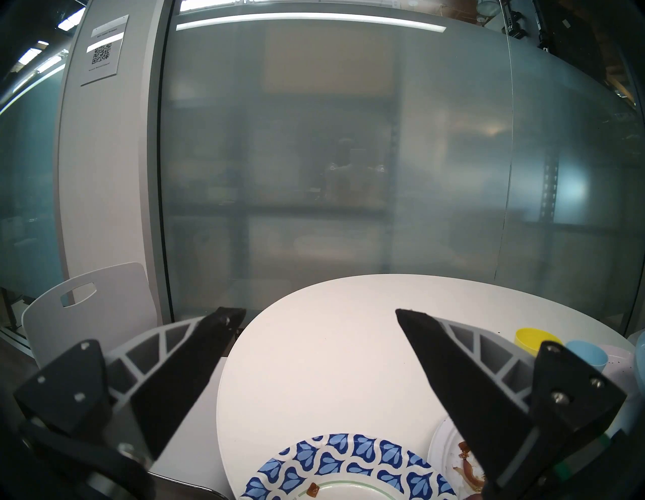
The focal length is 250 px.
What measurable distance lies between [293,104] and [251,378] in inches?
32.79

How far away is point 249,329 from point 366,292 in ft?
1.116

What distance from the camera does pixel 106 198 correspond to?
2.653ft

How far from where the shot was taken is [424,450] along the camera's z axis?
23.6 cm

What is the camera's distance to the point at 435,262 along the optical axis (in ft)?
3.081

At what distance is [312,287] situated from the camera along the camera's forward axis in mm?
707

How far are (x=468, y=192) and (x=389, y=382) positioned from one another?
2.626 ft

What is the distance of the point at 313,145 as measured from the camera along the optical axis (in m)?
0.845

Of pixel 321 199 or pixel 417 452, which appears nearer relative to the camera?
pixel 417 452

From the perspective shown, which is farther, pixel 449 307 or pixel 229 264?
pixel 229 264

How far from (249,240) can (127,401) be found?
0.908 meters

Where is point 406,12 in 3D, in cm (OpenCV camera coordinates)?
(31.1, -85.6, 72.5)

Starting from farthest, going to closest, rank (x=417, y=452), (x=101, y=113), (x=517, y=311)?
(x=101, y=113) → (x=517, y=311) → (x=417, y=452)

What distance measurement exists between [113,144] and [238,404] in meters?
0.991

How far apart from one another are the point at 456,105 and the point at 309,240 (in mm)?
726

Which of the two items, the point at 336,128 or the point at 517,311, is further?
the point at 336,128

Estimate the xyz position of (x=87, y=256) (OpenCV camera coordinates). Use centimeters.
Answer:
(-97.2, 3.2, 86.2)

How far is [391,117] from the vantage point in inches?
32.25

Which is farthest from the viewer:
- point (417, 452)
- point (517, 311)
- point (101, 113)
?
point (101, 113)

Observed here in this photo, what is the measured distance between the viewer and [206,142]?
33.05 inches

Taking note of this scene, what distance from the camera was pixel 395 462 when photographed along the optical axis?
0.647 ft

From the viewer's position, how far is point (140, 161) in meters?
0.781

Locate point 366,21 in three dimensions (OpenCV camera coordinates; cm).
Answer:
(16.3, -80.1, 74.0)
